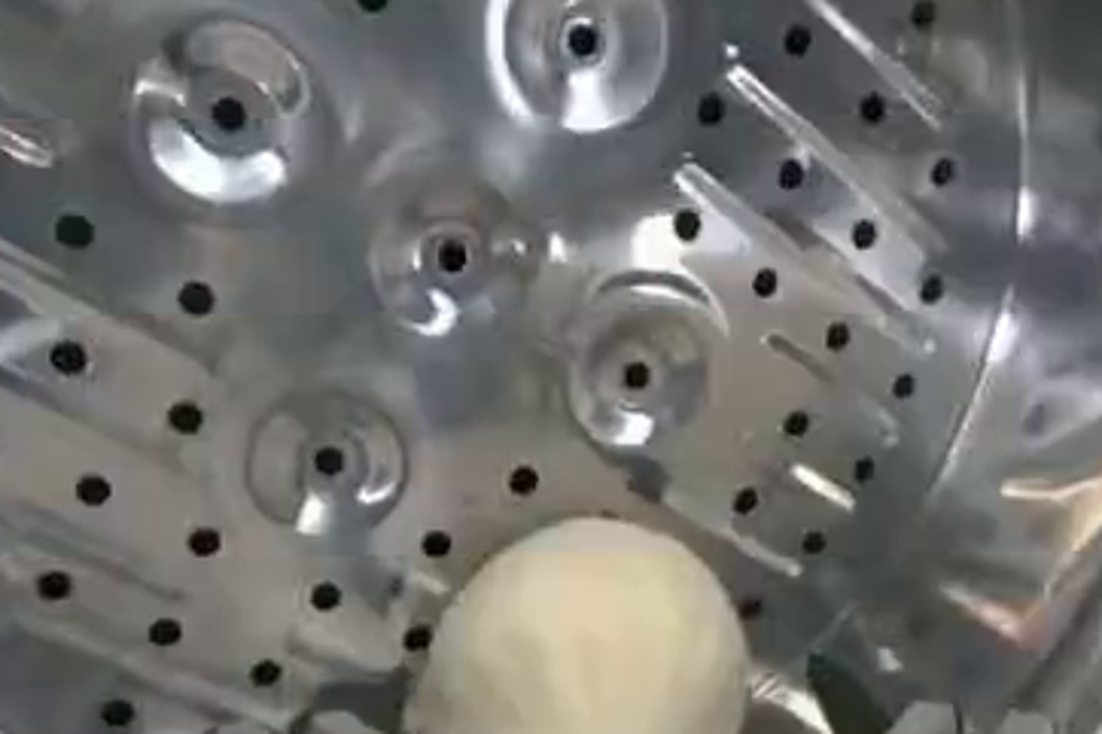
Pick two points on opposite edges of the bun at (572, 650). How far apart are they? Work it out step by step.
Actual size ≈ 7.0 cm
Edge pixels: (433, 650), (747, 650)
Apparent size = 747 - 433 = 314 px
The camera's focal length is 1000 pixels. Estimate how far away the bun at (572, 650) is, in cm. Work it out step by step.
Distance from the camera = focal length * actual size / apparent size = 1000 * 7.0 / 314 = 22.3 cm
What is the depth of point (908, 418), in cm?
25.2
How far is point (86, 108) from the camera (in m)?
0.181
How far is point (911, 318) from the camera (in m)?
0.244
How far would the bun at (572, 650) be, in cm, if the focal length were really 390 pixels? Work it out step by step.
Distance from the camera = focal length * actual size / apparent size = 390 * 7.0 / 314 = 8.7 cm
